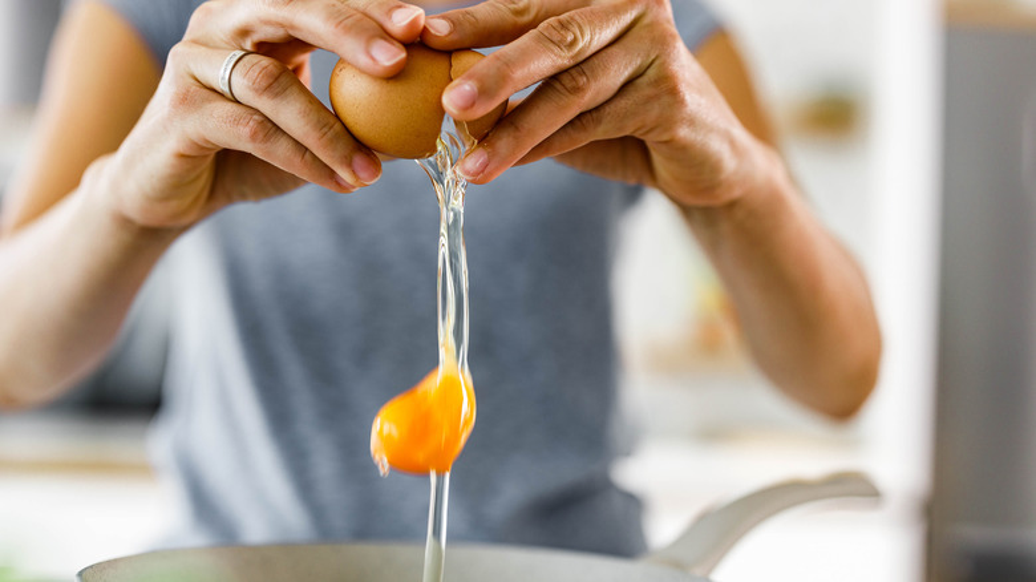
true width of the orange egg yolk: 3 centimetres.
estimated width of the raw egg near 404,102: 4 centimetres.
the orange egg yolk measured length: 4 centimetres.
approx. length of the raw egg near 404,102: 5 centimetres.
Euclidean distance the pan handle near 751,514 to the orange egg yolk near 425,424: 12 centimetres.
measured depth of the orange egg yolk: 54 centimetres.
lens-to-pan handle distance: 55 centimetres.
